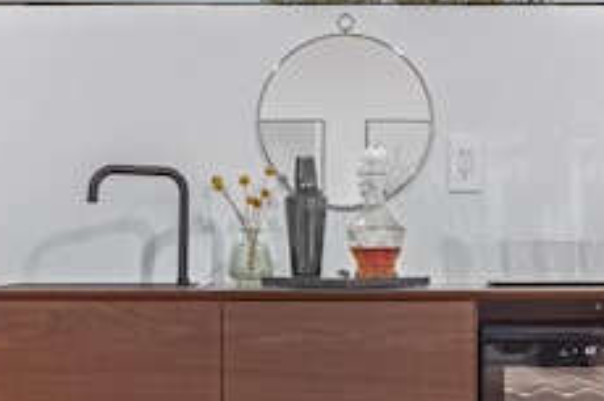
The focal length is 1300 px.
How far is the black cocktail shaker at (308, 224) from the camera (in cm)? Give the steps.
Edges: (305, 154), (305, 279)
Physical size ≈ 24.7 cm
Apparent size = 279 - 154 = 125 px
Distance = focal length · physical size / apparent size = 1300 · 24.7 / 125 = 256.9 cm
